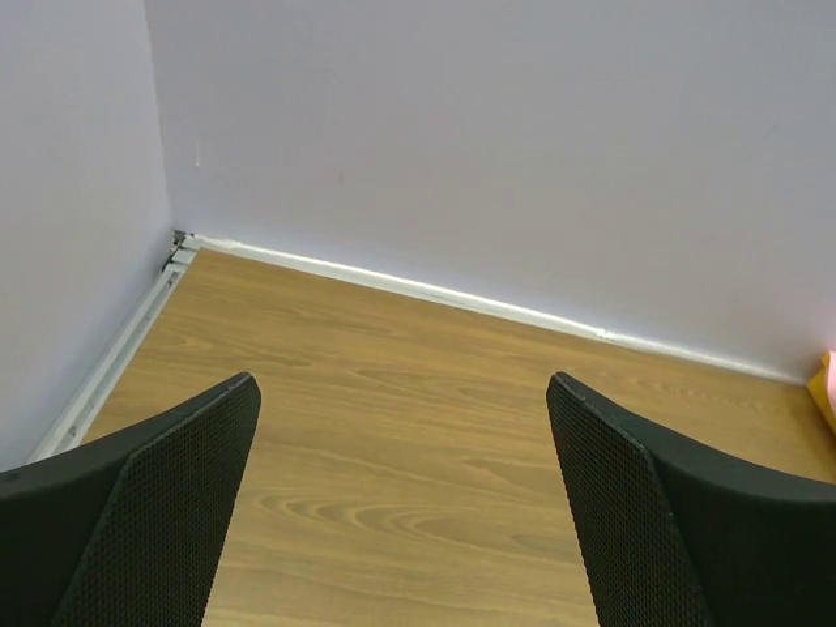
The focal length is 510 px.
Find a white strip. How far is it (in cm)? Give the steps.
Location: (327, 268)
Edges: (187, 238), (796, 376)
Size in the image = sqrt((796 - 187)**2 + (376 - 238)**2) = 624 px
True size ~ 91.4 cm
Depth = focal length * true size / size in the image = 510 * 91.4 / 624 = 74.7 cm
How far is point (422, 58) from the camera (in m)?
0.519
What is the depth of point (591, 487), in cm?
11.3
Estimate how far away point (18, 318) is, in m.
0.416
